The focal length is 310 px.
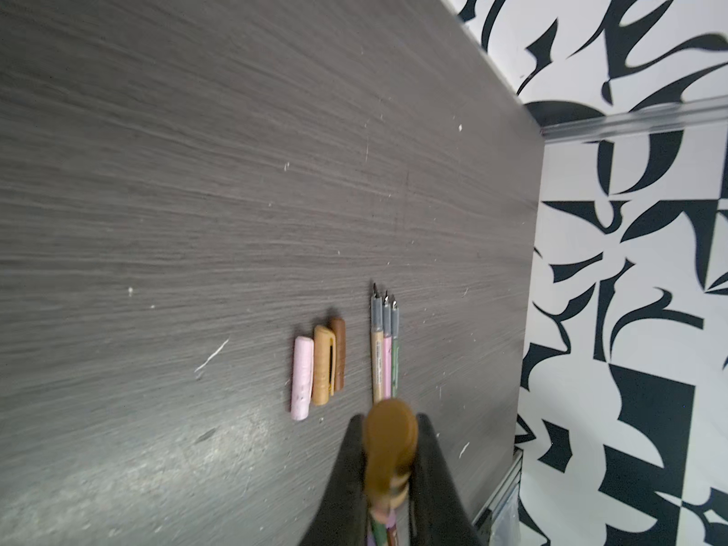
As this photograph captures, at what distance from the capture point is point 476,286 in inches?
18.51

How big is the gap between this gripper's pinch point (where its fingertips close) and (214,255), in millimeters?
148

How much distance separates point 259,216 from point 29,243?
10.2cm

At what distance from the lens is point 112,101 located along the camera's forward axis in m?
0.15

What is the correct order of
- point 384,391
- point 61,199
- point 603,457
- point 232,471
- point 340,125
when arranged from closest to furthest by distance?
point 61,199 < point 232,471 < point 340,125 < point 384,391 < point 603,457

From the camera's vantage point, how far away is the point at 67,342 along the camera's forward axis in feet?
0.50

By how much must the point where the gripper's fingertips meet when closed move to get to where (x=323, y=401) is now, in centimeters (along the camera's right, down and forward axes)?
(-3.8, 4.9, 15.5)

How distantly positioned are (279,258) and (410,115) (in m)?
0.20

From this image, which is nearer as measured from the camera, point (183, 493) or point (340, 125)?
point (183, 493)

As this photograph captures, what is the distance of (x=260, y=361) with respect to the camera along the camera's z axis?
0.22 m

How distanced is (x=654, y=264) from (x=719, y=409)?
0.862 feet

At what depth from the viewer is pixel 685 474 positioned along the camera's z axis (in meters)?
0.55

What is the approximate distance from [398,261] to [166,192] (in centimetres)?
20.9

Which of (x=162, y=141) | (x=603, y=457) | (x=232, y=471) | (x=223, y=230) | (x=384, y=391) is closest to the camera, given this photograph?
(x=162, y=141)

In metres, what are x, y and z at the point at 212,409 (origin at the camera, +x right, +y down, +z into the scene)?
(-0.094, 0.079, 0.202)

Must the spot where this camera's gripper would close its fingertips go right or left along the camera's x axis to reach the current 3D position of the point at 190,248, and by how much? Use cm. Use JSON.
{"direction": "left", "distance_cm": 10.5}

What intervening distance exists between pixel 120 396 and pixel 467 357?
424 mm

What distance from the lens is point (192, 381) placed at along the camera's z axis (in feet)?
0.63

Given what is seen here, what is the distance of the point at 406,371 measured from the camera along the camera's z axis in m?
0.35

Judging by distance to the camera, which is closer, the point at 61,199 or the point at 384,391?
the point at 61,199

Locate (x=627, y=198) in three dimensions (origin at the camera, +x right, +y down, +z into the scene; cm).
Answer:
(55.9, -14.8, 59.9)

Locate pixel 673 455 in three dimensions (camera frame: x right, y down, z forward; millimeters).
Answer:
(601, 332, 559)

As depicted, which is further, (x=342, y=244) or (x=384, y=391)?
(x=384, y=391)

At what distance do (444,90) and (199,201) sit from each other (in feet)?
0.99

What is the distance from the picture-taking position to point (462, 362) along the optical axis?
461 mm

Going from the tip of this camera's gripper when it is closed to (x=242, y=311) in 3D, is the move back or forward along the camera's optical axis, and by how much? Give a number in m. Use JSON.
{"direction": "forward", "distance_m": 0.112}

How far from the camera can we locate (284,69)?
20.8cm
